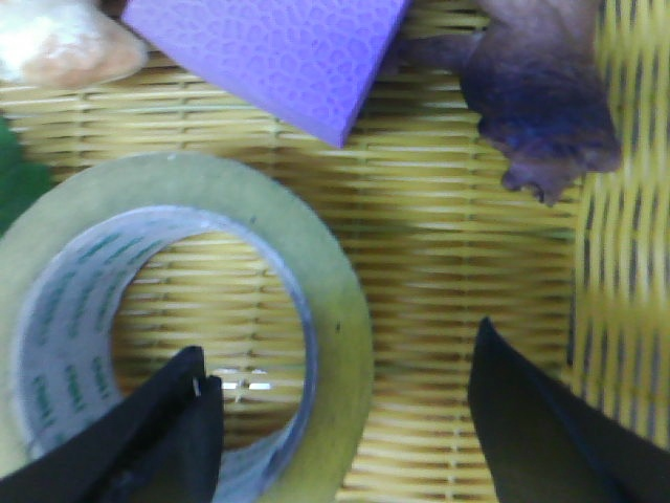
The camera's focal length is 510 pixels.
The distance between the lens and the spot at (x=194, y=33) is 13.0 cm.
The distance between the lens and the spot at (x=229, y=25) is 12.9 cm.
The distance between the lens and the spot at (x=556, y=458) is 7.6 cm.
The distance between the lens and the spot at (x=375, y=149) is 18.9 cm.
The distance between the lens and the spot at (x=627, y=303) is 16.1 cm.
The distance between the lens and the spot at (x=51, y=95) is 19.2 cm.
